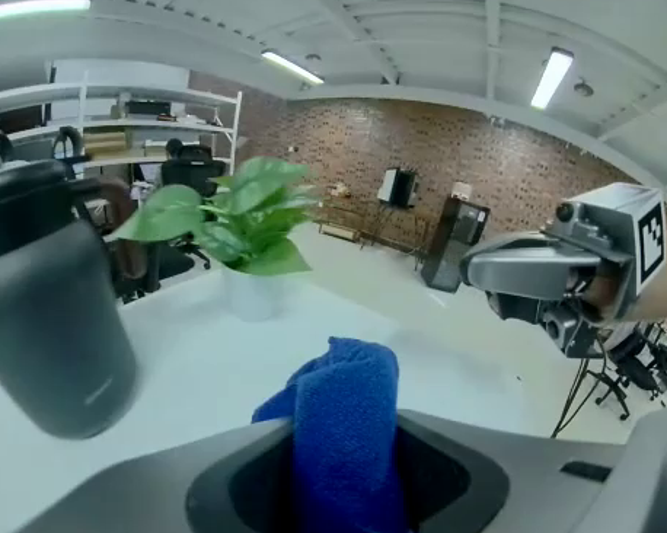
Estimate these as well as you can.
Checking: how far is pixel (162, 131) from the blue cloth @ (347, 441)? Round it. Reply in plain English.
roughly 3.4 m
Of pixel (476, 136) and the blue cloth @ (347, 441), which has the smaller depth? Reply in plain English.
The blue cloth @ (347, 441) is nearer the lens.
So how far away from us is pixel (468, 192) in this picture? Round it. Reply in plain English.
It's about 3.1 m away.
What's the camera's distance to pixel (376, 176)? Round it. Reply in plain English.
It's about 3.7 m away.
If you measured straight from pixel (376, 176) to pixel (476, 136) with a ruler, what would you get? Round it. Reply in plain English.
I'd say 1.7 m.
